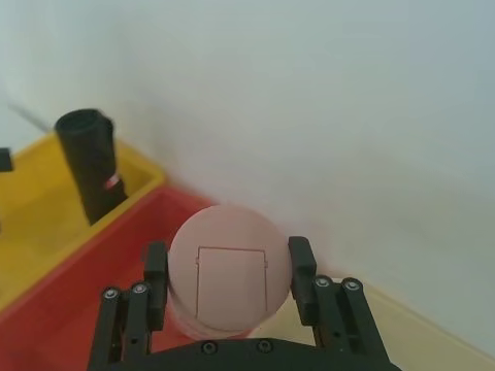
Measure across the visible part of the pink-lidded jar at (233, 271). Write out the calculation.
Real size ≈ 4.9 cm
Opposite edges: (168, 271), (291, 271)
Apparent size = 291 - 168 = 123 px
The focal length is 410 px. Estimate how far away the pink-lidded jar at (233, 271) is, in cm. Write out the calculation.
Distance = focal length × real size / apparent size = 410 × 4.9 / 123 = 16.3 cm
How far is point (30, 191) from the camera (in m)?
0.514
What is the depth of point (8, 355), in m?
0.351
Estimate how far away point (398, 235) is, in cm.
30.3
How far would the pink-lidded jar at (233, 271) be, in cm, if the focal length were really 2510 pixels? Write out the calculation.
Distance = focal length × real size / apparent size = 2510 × 4.9 / 123 = 100.0 cm
